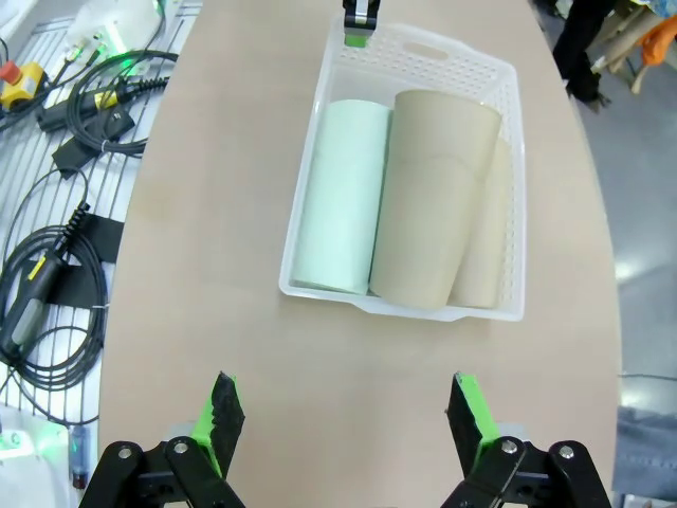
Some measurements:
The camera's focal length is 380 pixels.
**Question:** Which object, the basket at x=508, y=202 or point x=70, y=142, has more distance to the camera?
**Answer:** Point x=70, y=142.

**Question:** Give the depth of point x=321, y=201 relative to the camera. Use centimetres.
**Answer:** 30.5 cm.

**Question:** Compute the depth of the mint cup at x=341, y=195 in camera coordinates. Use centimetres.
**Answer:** 30.0 cm.

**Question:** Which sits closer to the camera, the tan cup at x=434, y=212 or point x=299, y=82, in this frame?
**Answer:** The tan cup at x=434, y=212.

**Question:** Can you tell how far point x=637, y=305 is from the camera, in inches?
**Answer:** 56.2 in.

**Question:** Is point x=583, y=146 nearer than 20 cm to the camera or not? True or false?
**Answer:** False.

